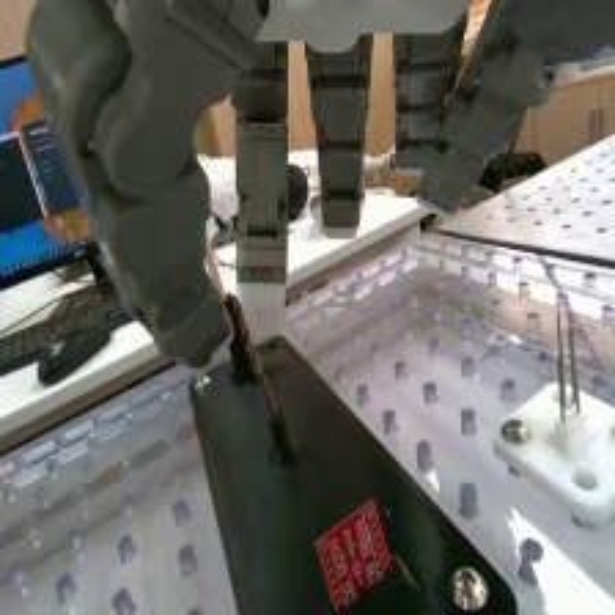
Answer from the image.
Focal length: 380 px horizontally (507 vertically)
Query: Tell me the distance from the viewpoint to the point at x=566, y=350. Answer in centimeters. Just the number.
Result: 18.0
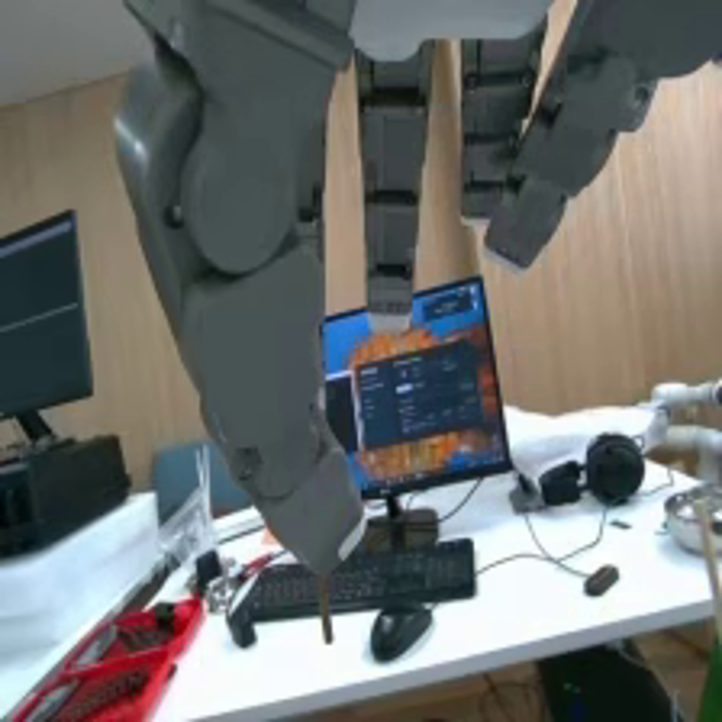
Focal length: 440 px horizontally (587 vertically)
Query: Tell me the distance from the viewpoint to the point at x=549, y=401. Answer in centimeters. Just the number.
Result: 242.1
